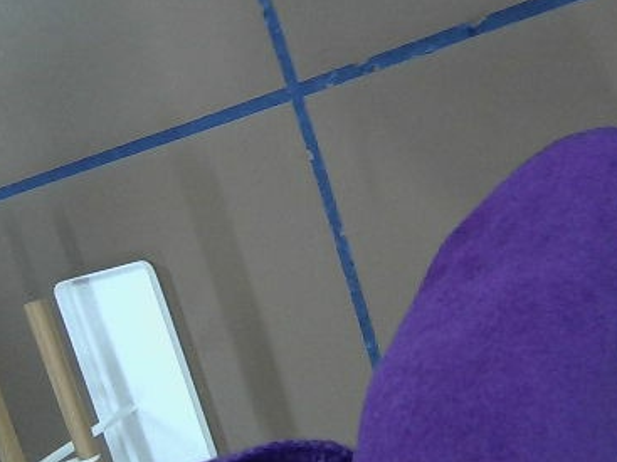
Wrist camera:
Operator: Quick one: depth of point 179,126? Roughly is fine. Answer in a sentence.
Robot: In this image, the depth of point 179,126 is roughly 59 centimetres.
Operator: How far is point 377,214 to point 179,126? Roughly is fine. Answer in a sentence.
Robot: The real-world distance between point 377,214 and point 179,126 is approximately 17 centimetres.
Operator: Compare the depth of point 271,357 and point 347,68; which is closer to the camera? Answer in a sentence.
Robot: Between point 271,357 and point 347,68, the one closer to the camera is point 347,68.
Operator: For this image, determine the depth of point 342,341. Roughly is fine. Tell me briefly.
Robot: Measured from the camera, point 342,341 is 56 centimetres away.
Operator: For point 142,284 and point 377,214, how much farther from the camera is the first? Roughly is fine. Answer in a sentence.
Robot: With point 377,214 set to zero depth, point 142,284 sits at 11 centimetres.
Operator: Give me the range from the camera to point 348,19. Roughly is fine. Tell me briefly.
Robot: The camera depth at point 348,19 is 51 centimetres.
